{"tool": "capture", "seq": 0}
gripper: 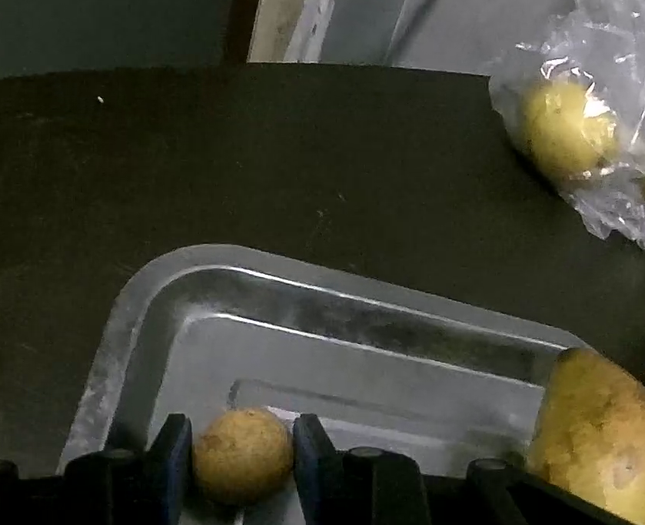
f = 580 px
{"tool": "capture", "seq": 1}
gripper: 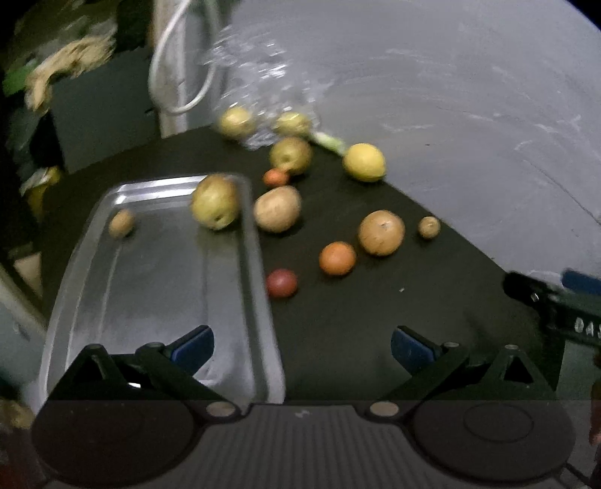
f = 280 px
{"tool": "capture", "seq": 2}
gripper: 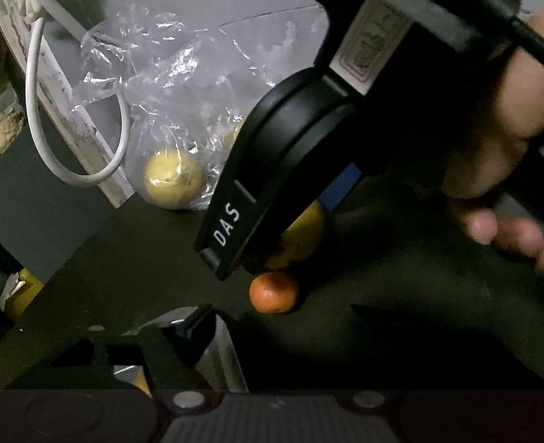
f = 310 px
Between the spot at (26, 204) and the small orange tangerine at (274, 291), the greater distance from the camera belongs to the spot at (26, 204).
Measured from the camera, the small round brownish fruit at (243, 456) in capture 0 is 0.14 m away.
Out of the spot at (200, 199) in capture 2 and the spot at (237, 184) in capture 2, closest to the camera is the spot at (237, 184) in capture 2.
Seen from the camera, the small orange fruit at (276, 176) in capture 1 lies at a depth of 0.33 m.
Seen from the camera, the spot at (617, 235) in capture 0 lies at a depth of 0.32 m.
